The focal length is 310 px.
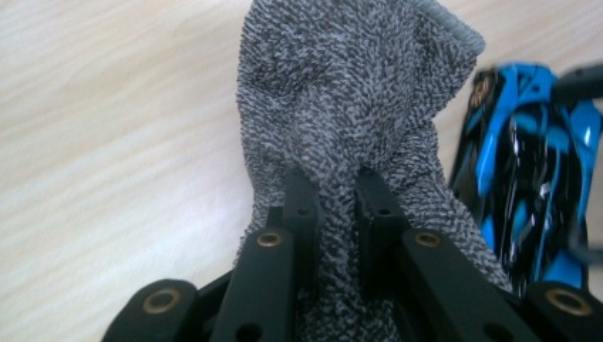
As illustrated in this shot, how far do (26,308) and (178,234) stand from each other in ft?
0.251

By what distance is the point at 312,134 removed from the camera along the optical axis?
0.257 feet

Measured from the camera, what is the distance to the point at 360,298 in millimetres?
75

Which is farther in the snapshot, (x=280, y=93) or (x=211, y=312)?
(x=280, y=93)

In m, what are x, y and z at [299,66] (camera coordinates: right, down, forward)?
(0.000, -0.029, 0.085)

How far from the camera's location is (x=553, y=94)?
16.2 centimetres

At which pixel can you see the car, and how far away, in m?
(526, 177), 0.150 m

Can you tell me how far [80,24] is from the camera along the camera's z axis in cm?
18.4

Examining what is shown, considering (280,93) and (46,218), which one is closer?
(280,93)

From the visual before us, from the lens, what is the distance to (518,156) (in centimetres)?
15.4

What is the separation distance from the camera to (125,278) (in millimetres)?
153

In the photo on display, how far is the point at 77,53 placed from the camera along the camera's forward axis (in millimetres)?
180

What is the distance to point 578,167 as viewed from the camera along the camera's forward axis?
0.158 m

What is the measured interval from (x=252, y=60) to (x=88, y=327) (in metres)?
0.150

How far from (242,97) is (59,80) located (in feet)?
0.486

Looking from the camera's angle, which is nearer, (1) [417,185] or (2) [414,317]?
(2) [414,317]

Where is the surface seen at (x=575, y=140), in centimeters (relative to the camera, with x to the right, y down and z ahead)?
(14.8, -1.6, 16.4)

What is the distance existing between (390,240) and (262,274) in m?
0.029

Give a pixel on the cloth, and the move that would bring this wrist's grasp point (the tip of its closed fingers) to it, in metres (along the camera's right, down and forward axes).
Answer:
(356, 91), offset (0.004, -0.027, -0.032)
